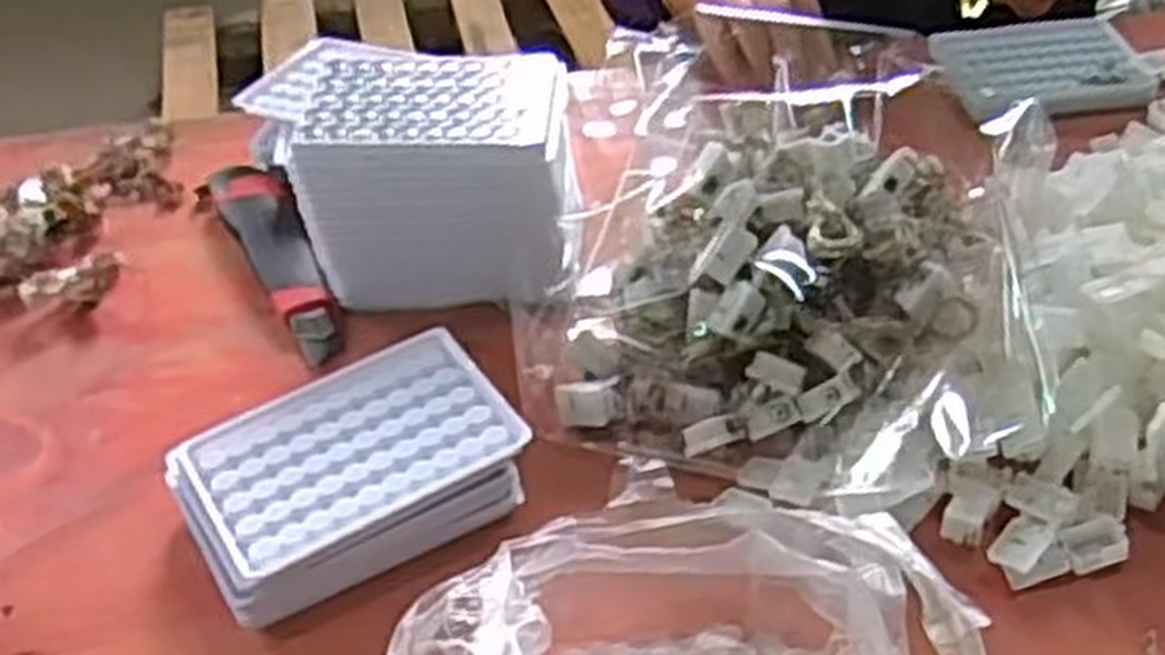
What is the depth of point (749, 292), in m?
0.510
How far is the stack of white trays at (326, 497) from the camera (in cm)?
54.5
